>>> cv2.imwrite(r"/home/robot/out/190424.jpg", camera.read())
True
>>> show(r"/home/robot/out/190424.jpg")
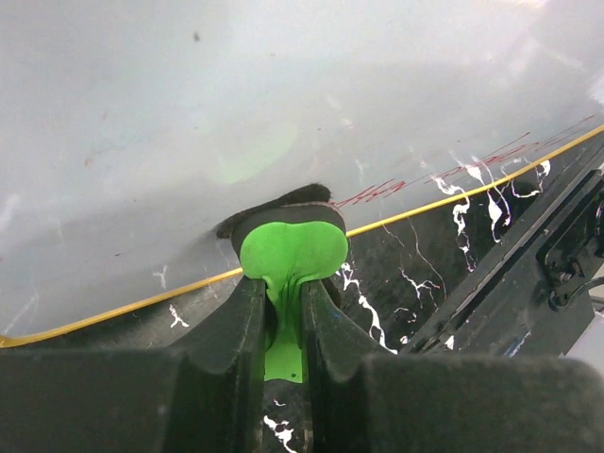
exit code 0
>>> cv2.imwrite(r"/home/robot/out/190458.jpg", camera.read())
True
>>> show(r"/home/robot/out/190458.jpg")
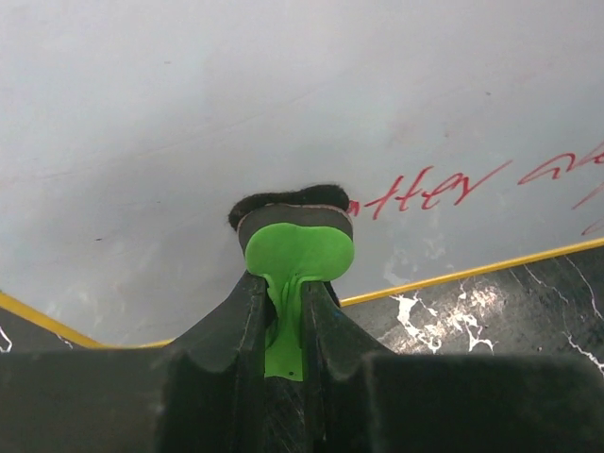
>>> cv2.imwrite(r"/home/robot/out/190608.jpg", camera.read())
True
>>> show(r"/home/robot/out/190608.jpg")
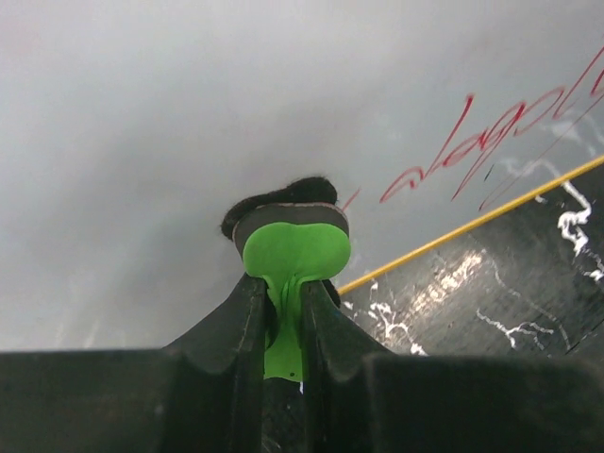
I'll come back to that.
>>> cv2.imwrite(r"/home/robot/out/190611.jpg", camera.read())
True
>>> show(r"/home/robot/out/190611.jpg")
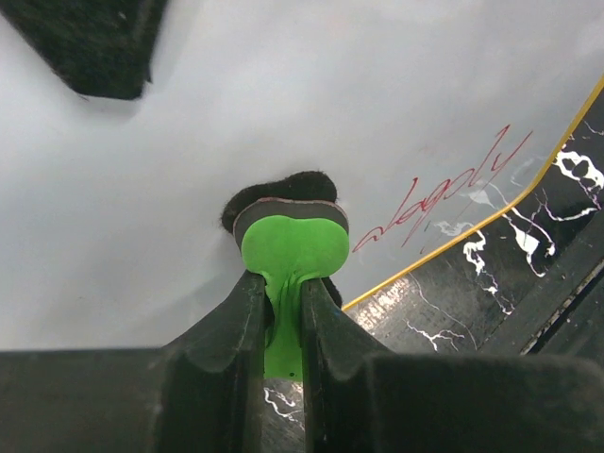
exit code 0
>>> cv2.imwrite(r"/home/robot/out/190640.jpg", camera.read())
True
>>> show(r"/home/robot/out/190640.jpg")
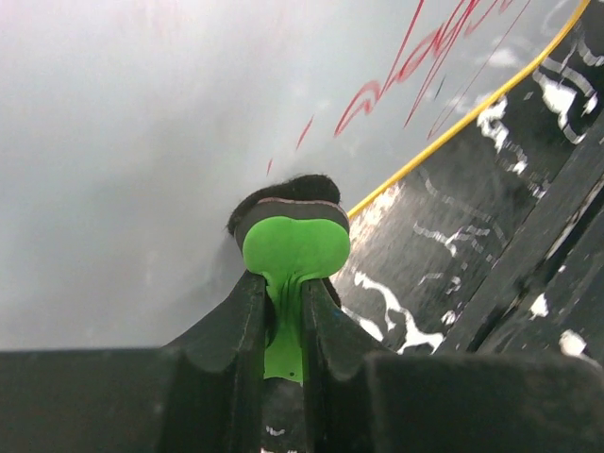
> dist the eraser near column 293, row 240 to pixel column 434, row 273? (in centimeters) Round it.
Approx. 12 cm.
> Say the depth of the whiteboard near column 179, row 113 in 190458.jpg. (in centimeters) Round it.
Approx. 9 cm.
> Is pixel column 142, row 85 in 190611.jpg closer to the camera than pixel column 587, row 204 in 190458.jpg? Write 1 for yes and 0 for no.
1
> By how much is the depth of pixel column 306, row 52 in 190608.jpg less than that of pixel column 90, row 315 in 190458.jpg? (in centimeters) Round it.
8 cm.
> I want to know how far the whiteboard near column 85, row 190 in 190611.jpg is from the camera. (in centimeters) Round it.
Approx. 10 cm.
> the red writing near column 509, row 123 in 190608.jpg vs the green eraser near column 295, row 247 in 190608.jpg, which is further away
The red writing.
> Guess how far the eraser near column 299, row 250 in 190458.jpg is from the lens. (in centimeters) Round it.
Approx. 12 cm.
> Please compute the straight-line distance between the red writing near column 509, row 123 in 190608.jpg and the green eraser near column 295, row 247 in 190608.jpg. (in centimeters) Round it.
Approx. 9 cm.
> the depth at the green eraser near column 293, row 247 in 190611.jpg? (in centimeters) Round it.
Approx. 12 cm.
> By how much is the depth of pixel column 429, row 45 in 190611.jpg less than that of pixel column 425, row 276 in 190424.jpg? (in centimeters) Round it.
19 cm.
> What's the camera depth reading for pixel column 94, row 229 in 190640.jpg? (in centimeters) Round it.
Approx. 19 cm.
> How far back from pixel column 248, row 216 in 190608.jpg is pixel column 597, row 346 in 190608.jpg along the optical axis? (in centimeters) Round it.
Approx. 10 cm.
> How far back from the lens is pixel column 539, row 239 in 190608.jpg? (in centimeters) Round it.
Approx. 23 cm.
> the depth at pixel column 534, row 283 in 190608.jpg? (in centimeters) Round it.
Approx. 23 cm.
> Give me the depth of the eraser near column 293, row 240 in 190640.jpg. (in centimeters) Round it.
Approx. 12 cm.
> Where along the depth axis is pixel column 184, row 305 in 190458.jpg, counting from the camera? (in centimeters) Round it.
Approx. 17 cm.
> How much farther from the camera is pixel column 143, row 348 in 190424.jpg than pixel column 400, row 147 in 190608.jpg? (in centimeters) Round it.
8 cm.
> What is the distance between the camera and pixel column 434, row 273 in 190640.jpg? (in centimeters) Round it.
Approx. 22 cm.
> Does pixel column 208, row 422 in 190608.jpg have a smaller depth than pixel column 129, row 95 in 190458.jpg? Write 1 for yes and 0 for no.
1
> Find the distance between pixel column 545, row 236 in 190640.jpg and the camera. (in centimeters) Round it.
Approx. 23 cm.
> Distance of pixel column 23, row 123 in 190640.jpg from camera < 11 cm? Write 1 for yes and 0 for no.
0
